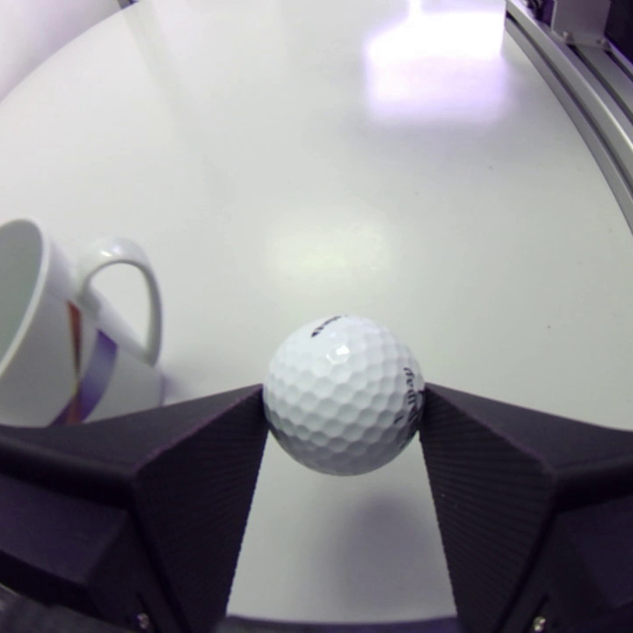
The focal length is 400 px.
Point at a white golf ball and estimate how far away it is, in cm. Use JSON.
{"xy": [342, 396], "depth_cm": 11.3}
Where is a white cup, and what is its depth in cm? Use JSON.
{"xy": [25, 327], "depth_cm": 9.2}
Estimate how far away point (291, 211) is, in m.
0.23
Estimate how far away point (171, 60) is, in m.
0.39
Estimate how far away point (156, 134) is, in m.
0.30
